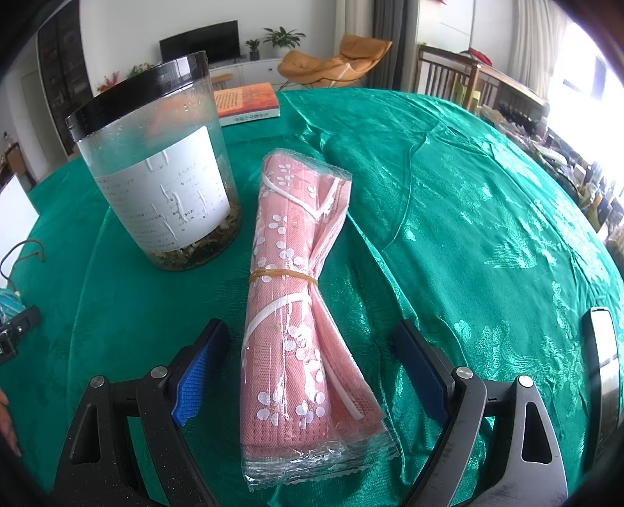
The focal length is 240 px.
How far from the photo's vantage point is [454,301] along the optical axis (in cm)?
12.0

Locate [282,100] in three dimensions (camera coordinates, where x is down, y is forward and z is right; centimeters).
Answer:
(-26.2, 33.5, -4.2)

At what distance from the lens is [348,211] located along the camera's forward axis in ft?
0.530

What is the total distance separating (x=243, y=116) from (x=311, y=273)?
271 millimetres

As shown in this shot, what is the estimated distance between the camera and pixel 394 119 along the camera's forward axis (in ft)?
0.948

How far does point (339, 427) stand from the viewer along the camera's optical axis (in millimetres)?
68

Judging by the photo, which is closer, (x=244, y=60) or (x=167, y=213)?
(x=167, y=213)

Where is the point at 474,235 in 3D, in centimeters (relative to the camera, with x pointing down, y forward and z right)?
(-1.8, 15.2, 12.7)

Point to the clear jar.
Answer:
(157,175)

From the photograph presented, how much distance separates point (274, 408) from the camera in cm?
6.5

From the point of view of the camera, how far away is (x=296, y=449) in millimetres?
59

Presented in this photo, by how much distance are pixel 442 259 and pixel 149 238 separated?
17.5cm

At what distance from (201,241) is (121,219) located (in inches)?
1.98

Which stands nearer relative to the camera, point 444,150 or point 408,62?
point 444,150

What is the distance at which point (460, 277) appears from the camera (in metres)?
0.130

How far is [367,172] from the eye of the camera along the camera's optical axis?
19.2 cm

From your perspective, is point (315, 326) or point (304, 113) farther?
point (304, 113)

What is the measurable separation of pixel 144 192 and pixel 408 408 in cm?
15.4
